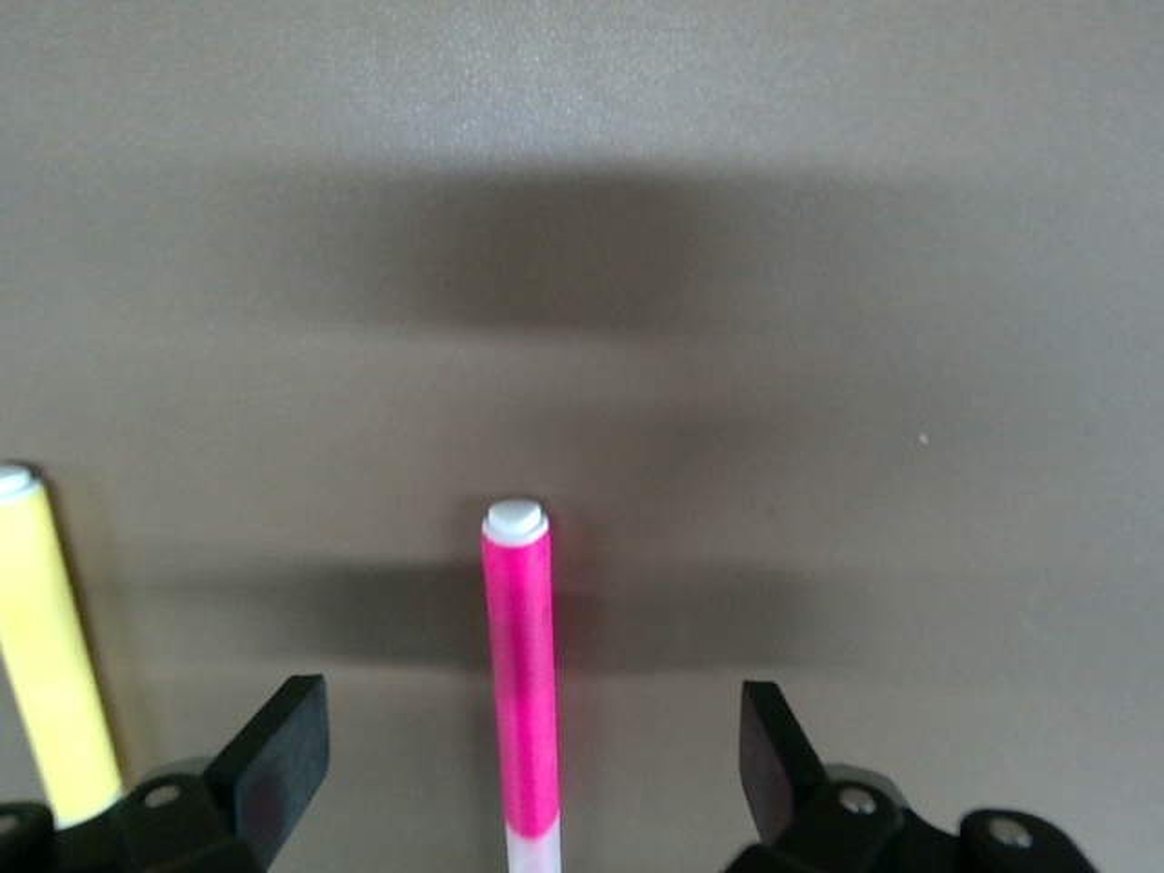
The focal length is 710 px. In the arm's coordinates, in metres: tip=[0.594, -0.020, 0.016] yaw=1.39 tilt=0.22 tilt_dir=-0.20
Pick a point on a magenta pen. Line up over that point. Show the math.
Magenta pen: at (521, 673)
Spot straight below the gripper: (543, 661)
Gap right in the picture ≈ -0.006 m
Gap up in the picture ≈ -0.003 m
Picture right, in the arm's axes = (cos(yaw), sin(yaw)) = (cos(1.39), sin(1.39)) = (0.180, 0.984)
Picture up, in the arm's axes = (-sin(yaw), cos(yaw)) = (-0.984, 0.180)
Move = gap right × picture right + gap up × picture up = -0.006 × (0.180, 0.984) + (-0.003) × (-0.984, 0.180) = (0.002, -0.006) m
Target = tip + move = (0.594, -0.020) + (0.002, -0.006) = (0.596, -0.026) m
Length of the move = √(0.002² + (-0.006)²) = 0.006 m
Lined up before the move (within 0.02 m)? 0.006 < 0.02, so yes
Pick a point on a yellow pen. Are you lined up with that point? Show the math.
Yellow pen: at (50, 655)
Spot straight below the gripper: (543, 661)
Gap right in the picture ≈ -0.124 m
Gap up in the picture ≈ 0.003 m
Picture right, in the arm's axes = (cos(yaw), sin(yaw)) = (cos(1.39), sin(1.39)) = (0.180, 0.984)
Picture up, in the arm's axes = (-sin(yaw), cos(yaw)) = (-0.984, 0.180)
Move = gap right × picture right + gap up × picture up = -0.124 × (0.180, 0.984) + 0.003 × (-0.984, 0.180) = (-0.025, -0.121) m
Target = tip + move = (0.594, -0.020) + (-0.025, -0.121) = (0.569, -0.141) m
Length of the move = √((-0.025)² + (-0.121)²) = 0.124 m
Lined up (within 0.02 m)? 0.124 ≥ 0.02, so no
